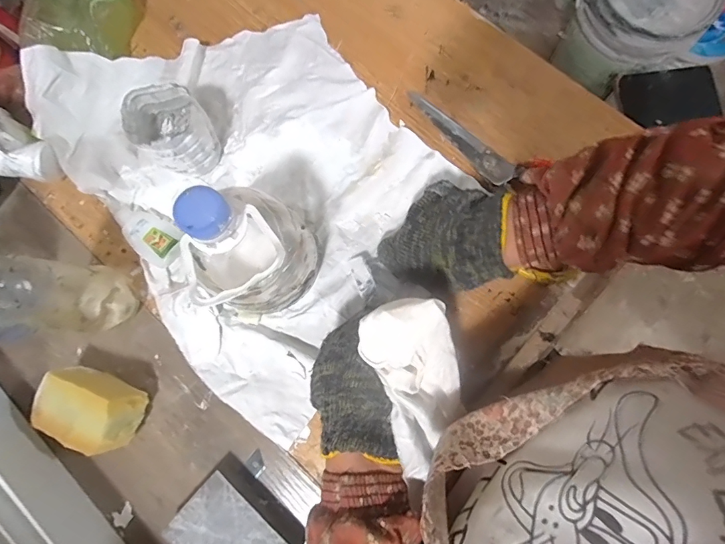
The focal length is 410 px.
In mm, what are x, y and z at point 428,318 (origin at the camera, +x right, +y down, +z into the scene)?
(42, 30, 262)

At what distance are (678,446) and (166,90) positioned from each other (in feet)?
1.464

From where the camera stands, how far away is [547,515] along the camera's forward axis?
0.193m

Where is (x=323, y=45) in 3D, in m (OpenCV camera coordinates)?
(-0.042, -0.246, 0.444)

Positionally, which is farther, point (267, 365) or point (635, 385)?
point (267, 365)

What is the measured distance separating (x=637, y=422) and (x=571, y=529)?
0.059 metres

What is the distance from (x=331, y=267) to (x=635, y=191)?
25.5cm

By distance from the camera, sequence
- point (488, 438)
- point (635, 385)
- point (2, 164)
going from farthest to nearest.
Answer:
1. point (2, 164)
2. point (488, 438)
3. point (635, 385)

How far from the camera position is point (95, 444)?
13.21 inches

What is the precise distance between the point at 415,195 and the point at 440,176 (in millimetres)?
32

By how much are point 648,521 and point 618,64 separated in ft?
3.967

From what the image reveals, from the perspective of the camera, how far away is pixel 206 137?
0.390m

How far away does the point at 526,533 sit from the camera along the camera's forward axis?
19.3cm

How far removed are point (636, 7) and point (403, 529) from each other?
1195mm

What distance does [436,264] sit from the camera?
0.328 meters

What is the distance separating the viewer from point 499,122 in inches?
16.70

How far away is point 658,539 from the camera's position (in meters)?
0.162

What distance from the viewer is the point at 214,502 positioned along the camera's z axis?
34.8 centimetres

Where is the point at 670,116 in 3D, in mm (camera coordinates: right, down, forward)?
(779, -393, 1035)

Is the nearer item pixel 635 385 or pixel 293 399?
pixel 635 385

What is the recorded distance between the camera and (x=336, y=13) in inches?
17.75

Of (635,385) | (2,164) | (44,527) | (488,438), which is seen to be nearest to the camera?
(635,385)
